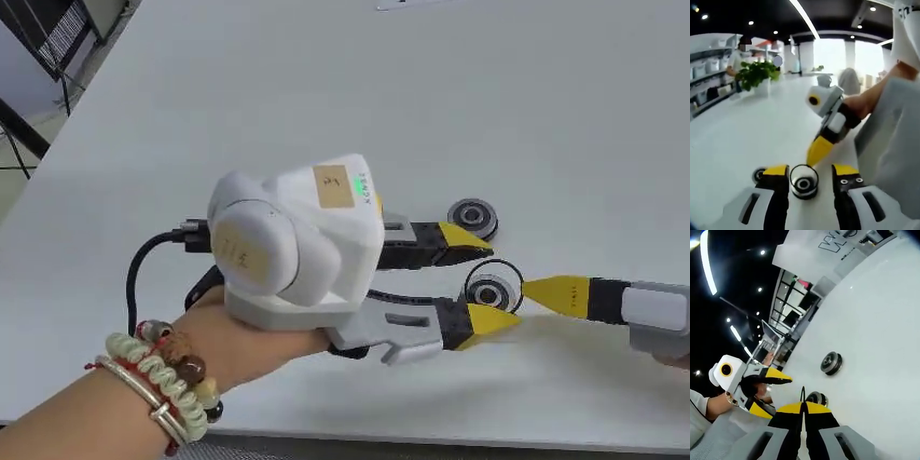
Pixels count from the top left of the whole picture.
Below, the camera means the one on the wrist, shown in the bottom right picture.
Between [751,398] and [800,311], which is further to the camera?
[800,311]

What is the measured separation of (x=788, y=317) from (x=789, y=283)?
1.566 metres

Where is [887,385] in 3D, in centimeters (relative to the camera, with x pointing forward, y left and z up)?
(7.2, -8.4, -3.9)

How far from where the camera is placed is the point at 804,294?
3.469 meters

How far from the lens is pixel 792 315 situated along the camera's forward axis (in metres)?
2.999

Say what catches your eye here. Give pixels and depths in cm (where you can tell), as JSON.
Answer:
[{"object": "ring", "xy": [803, 394]}, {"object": "wheel", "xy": [817, 399], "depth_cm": 13.3}]

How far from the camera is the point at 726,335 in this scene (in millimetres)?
2881

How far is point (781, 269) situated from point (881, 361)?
3836mm

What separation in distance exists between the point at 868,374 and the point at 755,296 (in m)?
3.976

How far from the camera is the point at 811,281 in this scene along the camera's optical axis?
88.19 inches

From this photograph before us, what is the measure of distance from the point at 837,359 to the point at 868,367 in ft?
0.192

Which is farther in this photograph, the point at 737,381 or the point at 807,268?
the point at 807,268

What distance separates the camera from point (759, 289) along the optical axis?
291.9cm

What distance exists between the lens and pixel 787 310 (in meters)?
4.581

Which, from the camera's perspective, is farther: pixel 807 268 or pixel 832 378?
pixel 807 268

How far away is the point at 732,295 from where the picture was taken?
219.3cm

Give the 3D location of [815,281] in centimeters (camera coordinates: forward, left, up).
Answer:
(221.3, -26.3, 161.3)

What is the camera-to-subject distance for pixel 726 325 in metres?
2.600
